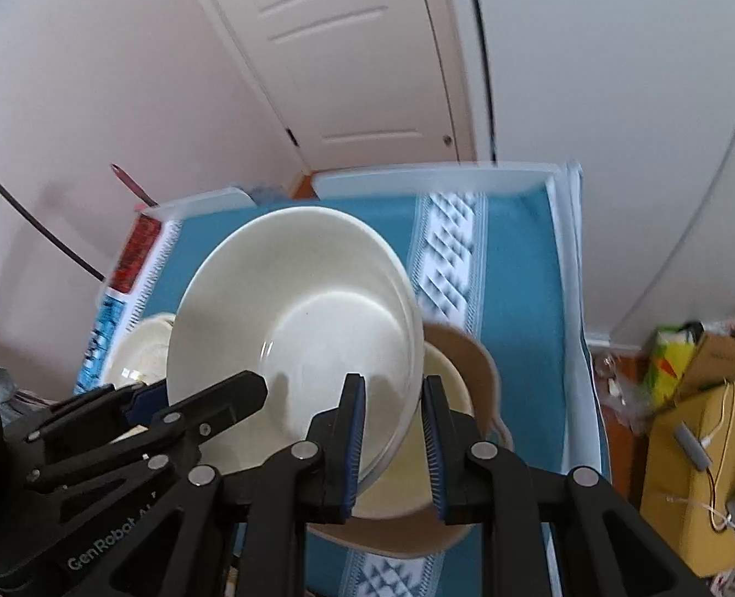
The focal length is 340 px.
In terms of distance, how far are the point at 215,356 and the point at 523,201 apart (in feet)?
0.895

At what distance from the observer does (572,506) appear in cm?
5.4

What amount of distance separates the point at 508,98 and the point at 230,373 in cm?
35.8

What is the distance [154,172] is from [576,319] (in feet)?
3.659

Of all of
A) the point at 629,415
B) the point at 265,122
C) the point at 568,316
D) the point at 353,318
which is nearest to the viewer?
the point at 353,318

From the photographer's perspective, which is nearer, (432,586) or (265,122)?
(432,586)

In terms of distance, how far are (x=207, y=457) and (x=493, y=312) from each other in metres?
0.212

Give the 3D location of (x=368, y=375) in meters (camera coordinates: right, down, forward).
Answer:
(0.000, 0.034, 0.146)

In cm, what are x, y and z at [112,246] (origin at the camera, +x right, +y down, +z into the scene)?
(-74.7, -14.8, 77.5)

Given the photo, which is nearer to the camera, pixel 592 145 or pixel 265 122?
pixel 592 145

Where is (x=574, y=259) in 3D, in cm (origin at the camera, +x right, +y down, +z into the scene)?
(14.3, -2.7, 20.3)

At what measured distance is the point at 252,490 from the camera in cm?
6.9

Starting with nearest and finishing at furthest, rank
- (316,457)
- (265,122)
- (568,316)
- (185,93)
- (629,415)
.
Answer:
(316,457), (568,316), (629,415), (185,93), (265,122)

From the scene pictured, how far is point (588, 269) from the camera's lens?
0.497m

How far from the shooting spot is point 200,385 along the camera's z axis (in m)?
0.151

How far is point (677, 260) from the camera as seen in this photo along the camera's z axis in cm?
36.9

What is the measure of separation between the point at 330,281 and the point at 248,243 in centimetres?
4.4

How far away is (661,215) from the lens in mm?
322

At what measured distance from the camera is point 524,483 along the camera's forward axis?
2.43 inches

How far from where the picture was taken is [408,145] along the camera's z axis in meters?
1.210

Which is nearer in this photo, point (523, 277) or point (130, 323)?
point (523, 277)

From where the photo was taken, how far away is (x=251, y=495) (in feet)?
0.219

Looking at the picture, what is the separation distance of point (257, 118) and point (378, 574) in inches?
55.96
